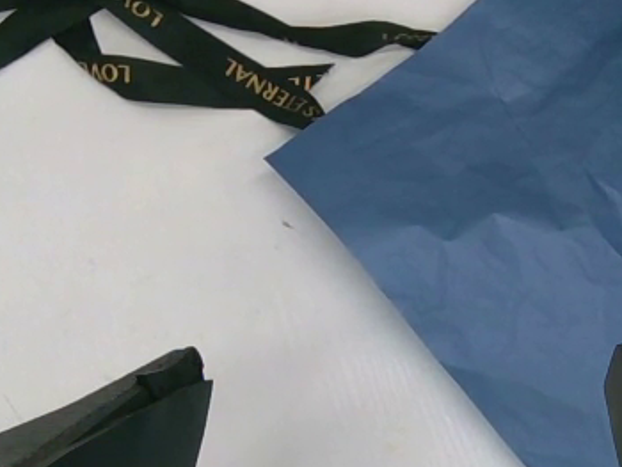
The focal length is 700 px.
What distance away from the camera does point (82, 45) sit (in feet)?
1.433

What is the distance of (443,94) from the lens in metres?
0.382

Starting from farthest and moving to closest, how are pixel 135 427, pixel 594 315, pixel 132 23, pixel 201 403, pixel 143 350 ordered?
pixel 132 23, pixel 143 350, pixel 594 315, pixel 201 403, pixel 135 427

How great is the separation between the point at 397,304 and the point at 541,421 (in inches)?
3.73

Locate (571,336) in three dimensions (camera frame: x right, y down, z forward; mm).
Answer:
(134, 53, 343)

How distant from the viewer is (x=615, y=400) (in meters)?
0.133

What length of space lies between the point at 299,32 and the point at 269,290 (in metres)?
0.149

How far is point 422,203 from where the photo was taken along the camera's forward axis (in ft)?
1.175

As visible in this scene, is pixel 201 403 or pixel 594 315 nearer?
pixel 201 403

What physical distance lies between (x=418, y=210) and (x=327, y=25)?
0.130 meters

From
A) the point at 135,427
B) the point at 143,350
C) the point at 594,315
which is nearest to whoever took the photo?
the point at 135,427

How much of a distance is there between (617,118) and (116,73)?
0.283 meters

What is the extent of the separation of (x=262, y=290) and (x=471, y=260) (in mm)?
117

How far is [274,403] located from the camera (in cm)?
37.8

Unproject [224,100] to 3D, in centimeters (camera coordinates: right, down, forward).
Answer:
(-4.8, -7.6, 41.7)

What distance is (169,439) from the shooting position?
5.09 inches

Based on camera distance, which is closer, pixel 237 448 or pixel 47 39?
pixel 237 448

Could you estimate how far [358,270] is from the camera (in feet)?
1.257

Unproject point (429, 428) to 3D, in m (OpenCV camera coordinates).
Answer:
(0.062, 0.103, 0.359)

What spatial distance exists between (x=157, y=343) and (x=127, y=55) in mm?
169

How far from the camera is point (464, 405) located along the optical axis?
14.09 inches

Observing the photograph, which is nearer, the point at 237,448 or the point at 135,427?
the point at 135,427

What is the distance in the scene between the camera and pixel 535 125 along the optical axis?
0.369 metres
